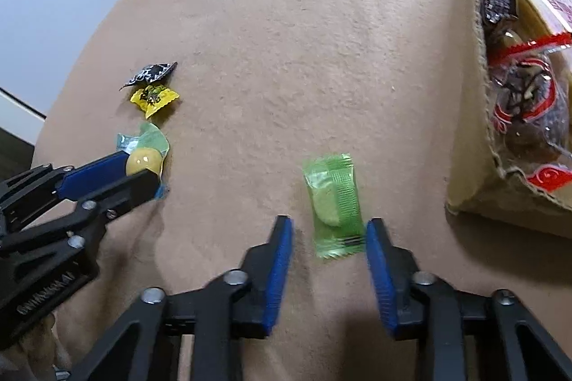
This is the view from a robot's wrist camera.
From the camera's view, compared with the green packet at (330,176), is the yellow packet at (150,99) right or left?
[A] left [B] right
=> [A] left
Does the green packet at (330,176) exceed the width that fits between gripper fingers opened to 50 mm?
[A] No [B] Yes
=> [A] No
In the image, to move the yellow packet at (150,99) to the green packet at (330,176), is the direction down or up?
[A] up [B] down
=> [B] down
